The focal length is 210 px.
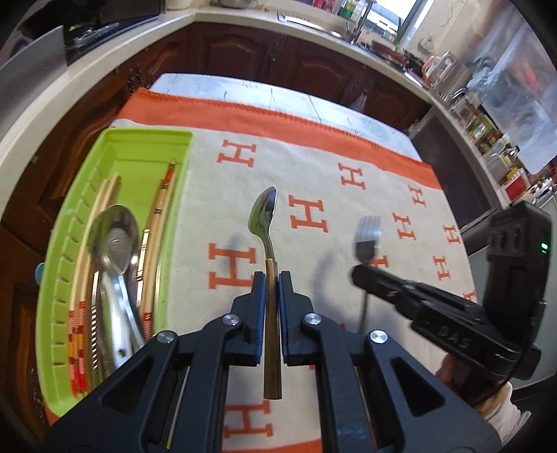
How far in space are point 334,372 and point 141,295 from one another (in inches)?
6.57

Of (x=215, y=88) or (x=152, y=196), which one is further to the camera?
(x=215, y=88)

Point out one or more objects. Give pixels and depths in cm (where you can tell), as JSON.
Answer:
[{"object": "wooden-handled spoon", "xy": [263, 214], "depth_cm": 14.8}, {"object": "pale counter", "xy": [243, 13]}, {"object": "lime-green tray", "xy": [139, 146], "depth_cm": 20.6}, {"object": "fork", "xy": [367, 240]}, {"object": "large metal spoon", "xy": [115, 240], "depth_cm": 14.7}]

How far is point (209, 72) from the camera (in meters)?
0.684

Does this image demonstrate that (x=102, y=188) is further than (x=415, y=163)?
No

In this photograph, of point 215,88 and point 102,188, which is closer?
point 102,188

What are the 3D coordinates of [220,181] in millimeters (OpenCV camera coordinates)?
(-61, -44, 240)

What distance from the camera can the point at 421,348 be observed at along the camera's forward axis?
0.200 m

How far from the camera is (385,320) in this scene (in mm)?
210

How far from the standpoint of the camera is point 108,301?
13.0cm

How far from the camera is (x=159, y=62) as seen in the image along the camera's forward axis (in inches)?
16.71

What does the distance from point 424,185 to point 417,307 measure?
1.357 ft

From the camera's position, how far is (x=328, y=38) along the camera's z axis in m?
0.561

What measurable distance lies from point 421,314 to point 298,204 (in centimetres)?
18.7

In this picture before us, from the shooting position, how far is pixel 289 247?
0.224m

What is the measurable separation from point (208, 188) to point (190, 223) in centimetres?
4.7

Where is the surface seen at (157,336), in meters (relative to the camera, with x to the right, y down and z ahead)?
(-0.044, 0.045, 0.065)

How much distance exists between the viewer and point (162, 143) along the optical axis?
8.21 inches
